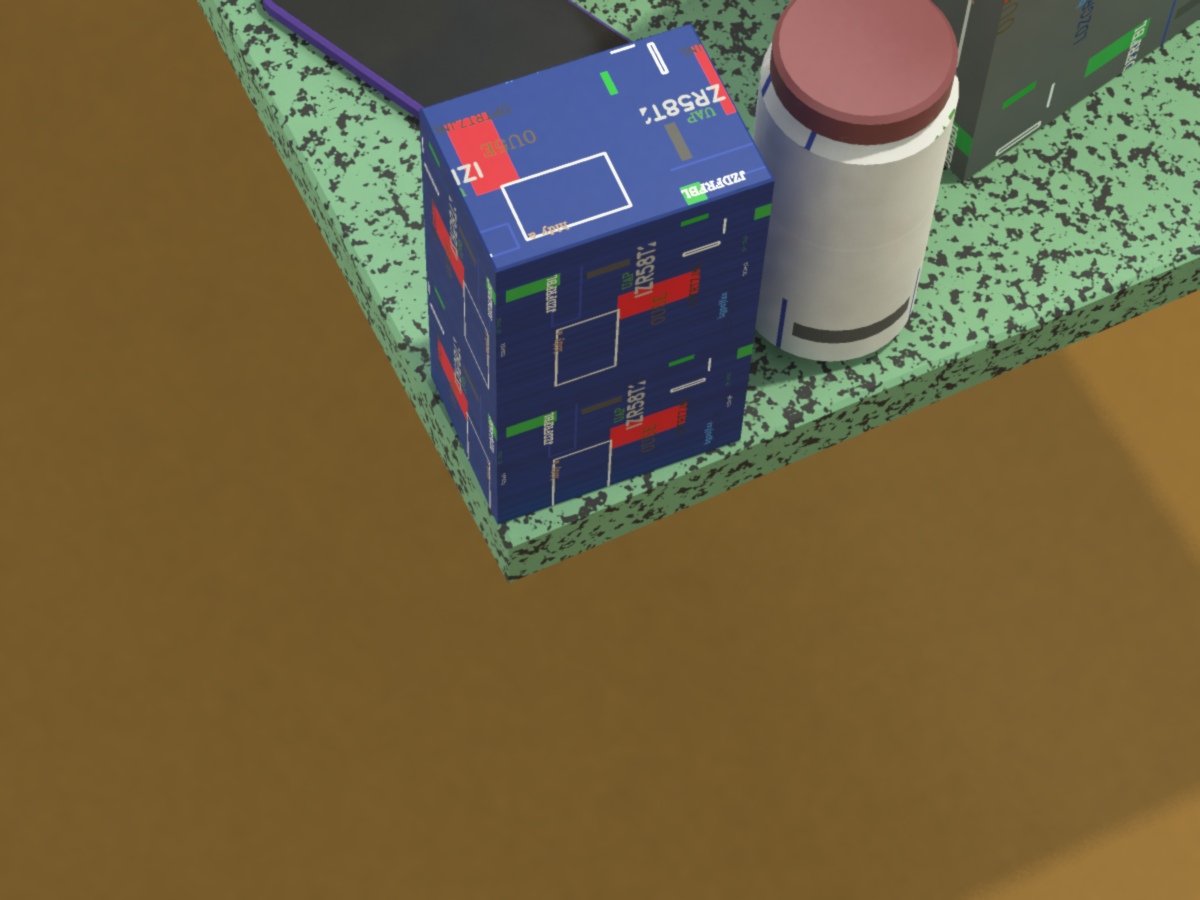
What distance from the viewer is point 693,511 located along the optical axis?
6.364 ft

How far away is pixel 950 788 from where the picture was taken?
1849 millimetres

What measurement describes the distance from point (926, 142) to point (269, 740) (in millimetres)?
979

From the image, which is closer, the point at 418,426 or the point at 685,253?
the point at 685,253

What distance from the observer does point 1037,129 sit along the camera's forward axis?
1.124 m

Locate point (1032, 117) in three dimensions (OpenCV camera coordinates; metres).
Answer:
(0.159, -0.122, 1.112)

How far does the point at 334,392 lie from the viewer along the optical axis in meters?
1.977

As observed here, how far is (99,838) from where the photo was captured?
71.61 inches

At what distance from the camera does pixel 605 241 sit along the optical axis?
2.983 feet

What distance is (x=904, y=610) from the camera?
1908 mm

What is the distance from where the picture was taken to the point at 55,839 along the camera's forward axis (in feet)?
5.964

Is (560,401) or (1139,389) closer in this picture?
(560,401)

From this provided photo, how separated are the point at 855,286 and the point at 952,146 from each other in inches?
4.14

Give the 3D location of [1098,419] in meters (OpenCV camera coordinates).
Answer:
(0.326, -0.020, 1.981)

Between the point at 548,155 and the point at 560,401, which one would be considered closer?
the point at 548,155

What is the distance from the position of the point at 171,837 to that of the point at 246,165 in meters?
0.492

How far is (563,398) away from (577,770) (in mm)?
894
